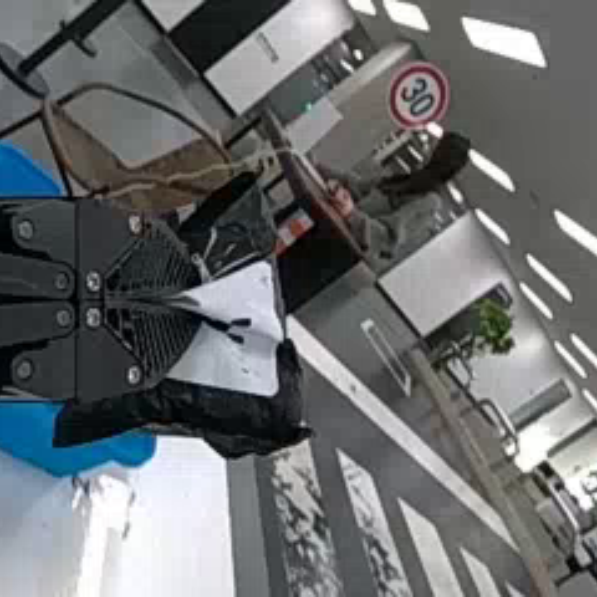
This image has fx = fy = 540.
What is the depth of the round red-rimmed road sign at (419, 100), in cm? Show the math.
True size ≈ 43.4 cm
Edges: (419, 63), (419, 125)
Size in pixels = 125 - 63 = 62 px
Distance from the camera = focal length × true size / size in pixels = 540 × 43.4 / 62 = 378.0 cm
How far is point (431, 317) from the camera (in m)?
8.145
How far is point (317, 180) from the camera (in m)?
2.215
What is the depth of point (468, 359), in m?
8.017
